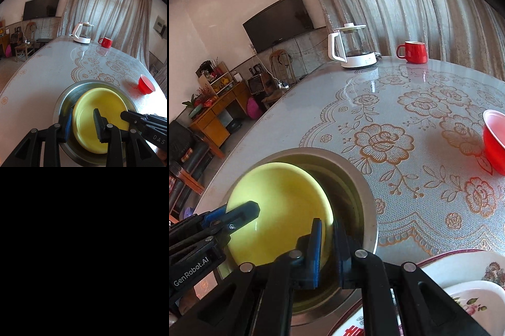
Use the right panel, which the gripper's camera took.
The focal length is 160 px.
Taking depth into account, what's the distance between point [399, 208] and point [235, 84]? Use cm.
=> 306.8
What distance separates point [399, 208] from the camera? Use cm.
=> 15.7
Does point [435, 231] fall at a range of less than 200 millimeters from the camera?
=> Yes.
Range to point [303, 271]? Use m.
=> 0.066
